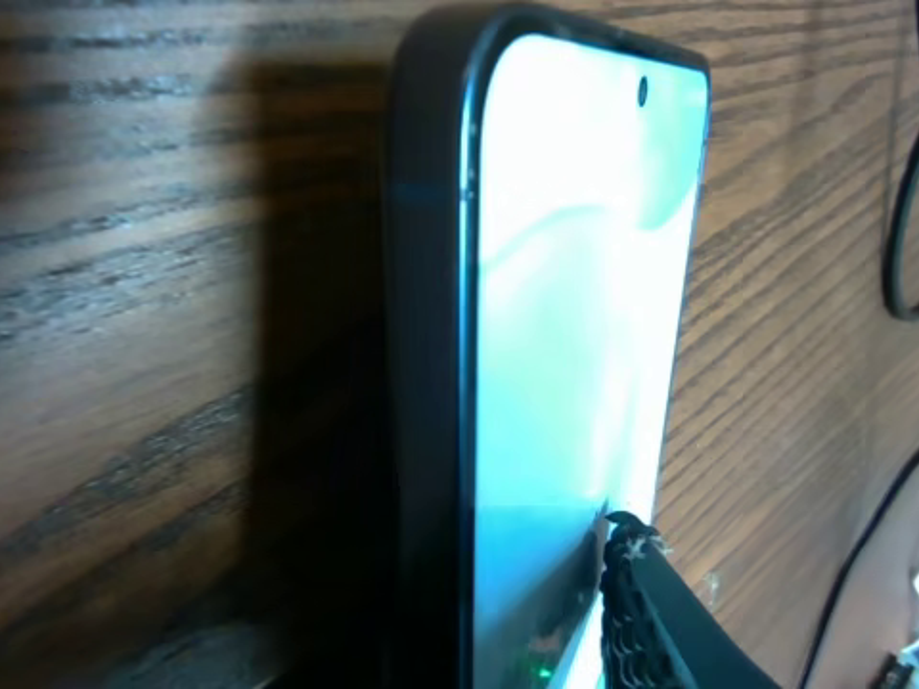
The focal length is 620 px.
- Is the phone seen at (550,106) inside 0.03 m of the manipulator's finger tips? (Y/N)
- N
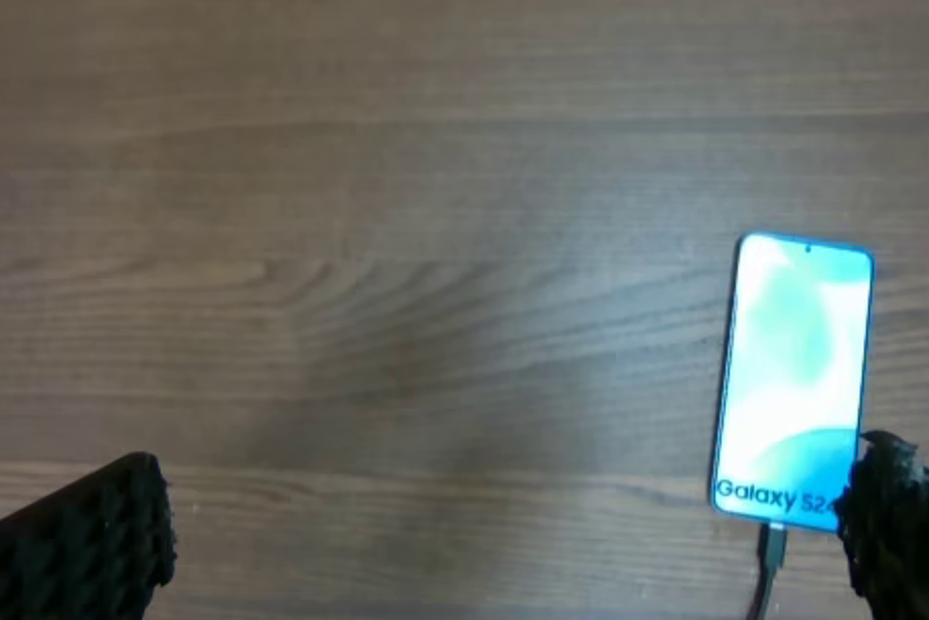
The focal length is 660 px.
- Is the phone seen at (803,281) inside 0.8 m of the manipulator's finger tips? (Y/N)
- Y
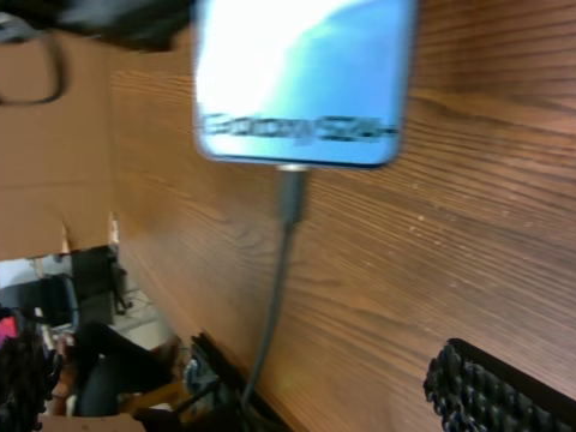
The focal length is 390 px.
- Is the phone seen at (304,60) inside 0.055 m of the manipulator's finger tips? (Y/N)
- N
